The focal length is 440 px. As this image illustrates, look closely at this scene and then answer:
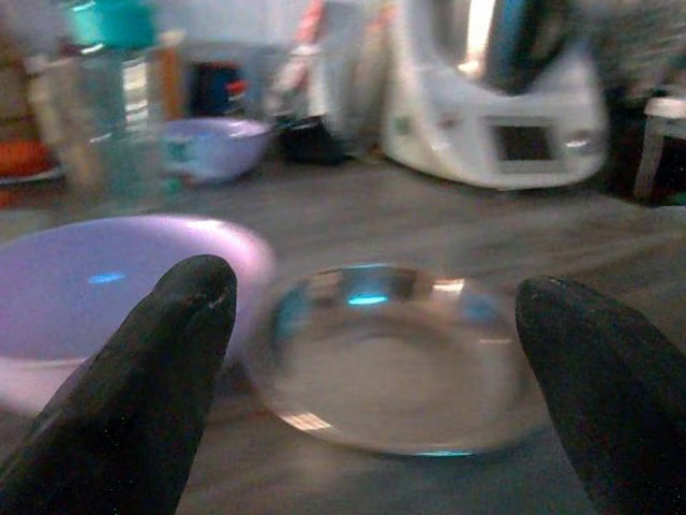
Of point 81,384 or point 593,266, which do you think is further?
point 593,266

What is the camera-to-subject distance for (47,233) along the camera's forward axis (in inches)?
9.00

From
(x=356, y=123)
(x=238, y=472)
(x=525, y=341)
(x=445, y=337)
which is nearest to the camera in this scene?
(x=525, y=341)

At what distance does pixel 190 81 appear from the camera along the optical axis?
23.25 inches

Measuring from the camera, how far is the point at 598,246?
16.48 inches

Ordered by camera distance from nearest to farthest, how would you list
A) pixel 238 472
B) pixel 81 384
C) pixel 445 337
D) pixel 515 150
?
pixel 81 384, pixel 238 472, pixel 445 337, pixel 515 150

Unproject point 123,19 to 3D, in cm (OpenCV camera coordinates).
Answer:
(-18.8, -19.9, 35.8)

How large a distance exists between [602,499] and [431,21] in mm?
610

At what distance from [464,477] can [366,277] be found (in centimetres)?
13.7

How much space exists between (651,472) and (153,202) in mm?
417

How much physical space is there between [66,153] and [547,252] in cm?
44.4

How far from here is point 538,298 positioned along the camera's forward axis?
9.0 cm

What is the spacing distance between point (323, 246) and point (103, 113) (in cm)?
22.4

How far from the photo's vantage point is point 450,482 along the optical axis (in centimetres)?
18.3

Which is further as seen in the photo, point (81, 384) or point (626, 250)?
point (626, 250)

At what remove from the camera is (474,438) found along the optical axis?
19.0cm

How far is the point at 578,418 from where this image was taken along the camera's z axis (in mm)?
75

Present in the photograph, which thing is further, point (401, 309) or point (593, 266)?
point (593, 266)

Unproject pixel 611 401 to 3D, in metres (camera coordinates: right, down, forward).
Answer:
(0.042, 0.023, 0.069)

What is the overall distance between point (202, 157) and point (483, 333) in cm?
37.9

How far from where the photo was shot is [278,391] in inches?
8.26

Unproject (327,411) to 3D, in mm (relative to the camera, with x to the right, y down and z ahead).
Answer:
(-10, 72, 202)

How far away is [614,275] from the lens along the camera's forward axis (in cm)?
36.7
